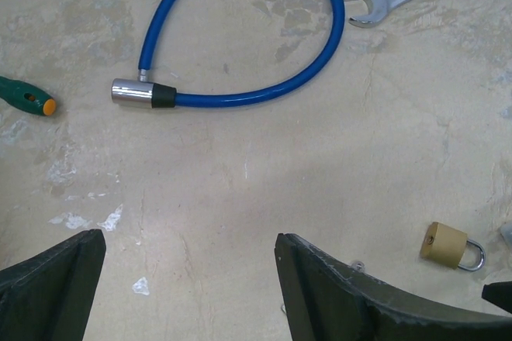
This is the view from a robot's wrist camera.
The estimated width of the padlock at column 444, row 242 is 3.5 centimetres.
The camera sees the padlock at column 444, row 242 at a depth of 31.1 centimetres.
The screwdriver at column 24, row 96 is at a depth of 31.4 centimetres.
